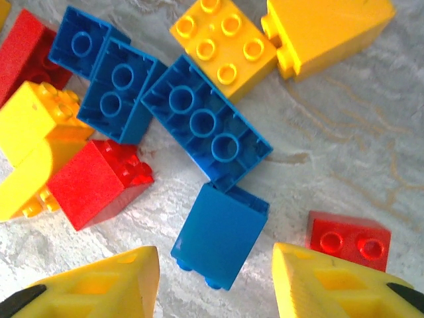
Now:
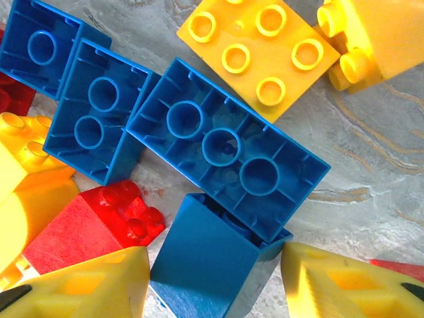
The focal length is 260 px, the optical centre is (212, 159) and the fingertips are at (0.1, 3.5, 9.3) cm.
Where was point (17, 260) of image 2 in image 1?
[41, 191]
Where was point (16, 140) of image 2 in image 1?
[51, 102]
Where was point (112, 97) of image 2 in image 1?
[128, 79]
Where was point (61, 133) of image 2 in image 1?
[91, 106]
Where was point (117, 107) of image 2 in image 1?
[131, 87]
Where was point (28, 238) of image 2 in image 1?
[51, 173]
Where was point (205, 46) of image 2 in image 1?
[187, 40]
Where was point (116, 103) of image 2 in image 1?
[131, 82]
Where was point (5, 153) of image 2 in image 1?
[42, 109]
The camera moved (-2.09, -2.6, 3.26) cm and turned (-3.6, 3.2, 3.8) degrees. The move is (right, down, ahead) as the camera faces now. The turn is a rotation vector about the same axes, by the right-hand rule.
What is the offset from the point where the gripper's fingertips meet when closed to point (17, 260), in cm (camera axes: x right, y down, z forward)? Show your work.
Match in image 1: (41, 191)
Lens distortion: small
Without the rotation = (41, 191) rotated by (3.6, -3.2, -3.8) degrees = (23, 188)
Disparity in y = 188 - 260 = -72 px
Pixels from centre = 188 - 159 = 29 px
Depth = (focal length * move down - pixels from centre * move ahead) / disparity = (260 * (-2.6) - 29 * 3.26) / (-72) = (-676 - 94.54) / (-72) = -770.54 / (-72) = 10.7 cm
Right of the camera ~ -8.2 cm
Down from the camera ~ 4.2 cm
From the fingertips = (right, down, depth) - fingertips = (-8.2, 4.2, 10.7) - (0.1, 3.5, 9.3) = (-8.3, 0.7, 1.4) cm
Would the fingertips close on that exact spot? no
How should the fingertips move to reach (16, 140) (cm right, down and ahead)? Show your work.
Match in image 1: (51, 102)
Lens distortion: small
Without the rotation = (51, 102) rotated by (3.6, -3.2, -3.8) degrees = (23, 94)
Disparity in y = 94 - 140 = -46 px
Pixels from centre = 94 - 159 = -65 px
Depth = (focal length * move down - pixels from centre * move ahead) / disparity = (260 * (-2.6) - (-65) * 3.26) / (-46) = (-676 - (-211.9)) / (-46) = -464.1 / (-46) = 10.1 cm
Right of the camera ~ -7.8 cm
Down from the camera ~ -0.7 cm
From the fingertips = (right, down, depth) - fingertips = (-7.8, -0.7, 10.1) - (0.1, 3.5, 9.3) = (-7.9, -4.2, 0.8) cm
Would the fingertips close on that exact spot? no
